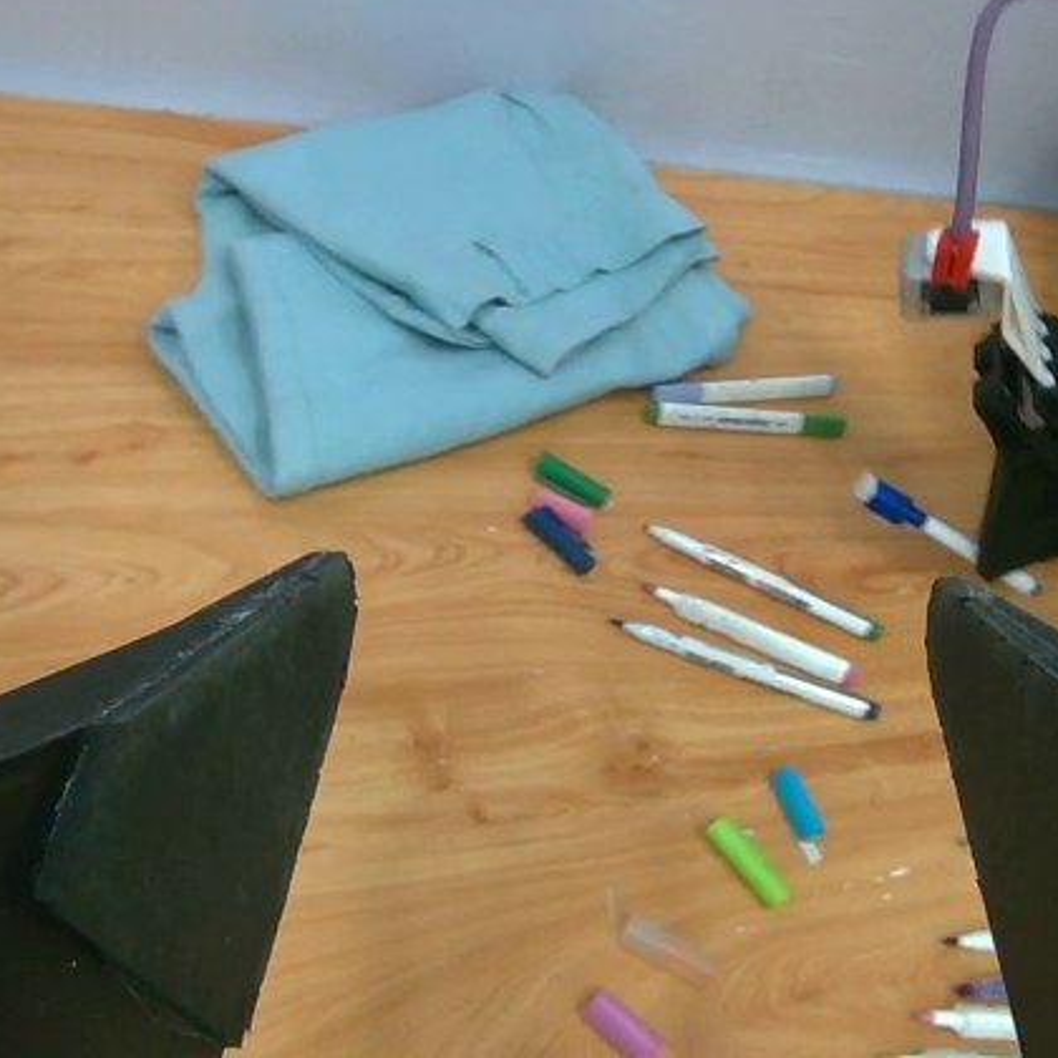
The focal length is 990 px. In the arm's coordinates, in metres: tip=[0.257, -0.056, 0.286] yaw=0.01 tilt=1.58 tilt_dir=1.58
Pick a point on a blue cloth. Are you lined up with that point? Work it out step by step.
Blue cloth: at (434, 263)
Going straight down, the gripper lands at: (438, 994)
Gap right in the picture ≈ -0.060 m
Gap up in the picture ≈ 0.339 m
Picture right, in the arm's axes = (cos(yaw), sin(yaw)) = (cos(0.01), sin(0.01)) = (1.000, 0.010)
Picture up, in the arm's axes = (-sin(yaw), cos(yaw)) = (-0.010, 1.000)
Move = gap right × picture right + gap up × picture up = -0.060 × (1.000, 0.010) + 0.339 × (-0.010, 1.000) = (-0.063, 0.338) m
New position = tip + move = (0.257, -0.056) + (-0.063, 0.338) = (0.194, 0.282) m
Length of the move = √((-0.063)² + 0.338²) = 0.344 m
Lined up (within 0.02 m)? 0.344 ≥ 0.02, so no
